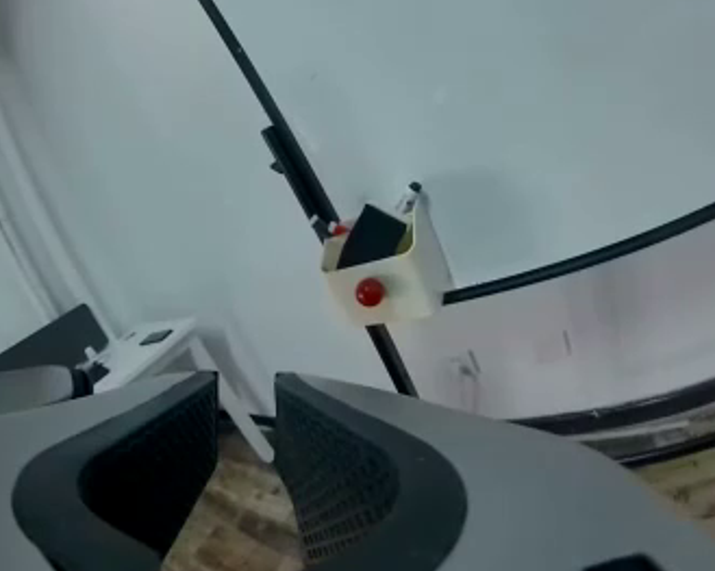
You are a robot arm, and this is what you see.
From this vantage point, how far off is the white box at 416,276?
Approx. 34.7 centimeters.
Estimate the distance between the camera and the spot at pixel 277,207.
Approx. 91.1 centimeters.
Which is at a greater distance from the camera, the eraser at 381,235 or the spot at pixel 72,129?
The spot at pixel 72,129.
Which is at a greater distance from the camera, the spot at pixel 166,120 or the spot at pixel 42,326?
The spot at pixel 42,326.
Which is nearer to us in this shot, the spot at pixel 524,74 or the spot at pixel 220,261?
The spot at pixel 524,74.
